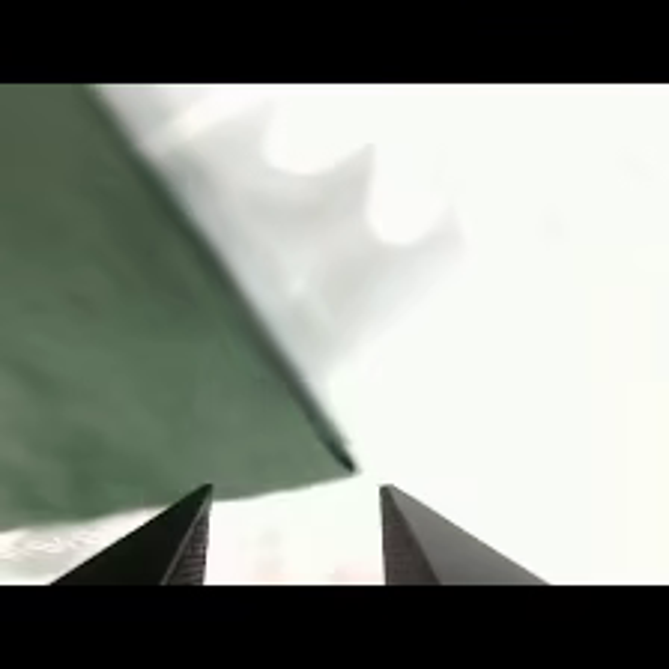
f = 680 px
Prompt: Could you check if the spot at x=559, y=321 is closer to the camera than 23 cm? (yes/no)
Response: yes

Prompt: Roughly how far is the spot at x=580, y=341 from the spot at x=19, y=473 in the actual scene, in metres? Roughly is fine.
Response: 0.24 m

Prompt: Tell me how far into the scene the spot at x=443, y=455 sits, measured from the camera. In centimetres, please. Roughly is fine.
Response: 22 cm

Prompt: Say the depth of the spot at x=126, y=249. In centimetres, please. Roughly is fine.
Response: 20 cm

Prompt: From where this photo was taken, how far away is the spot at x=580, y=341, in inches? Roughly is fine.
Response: 7 in

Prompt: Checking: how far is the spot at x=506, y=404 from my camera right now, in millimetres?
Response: 197 mm

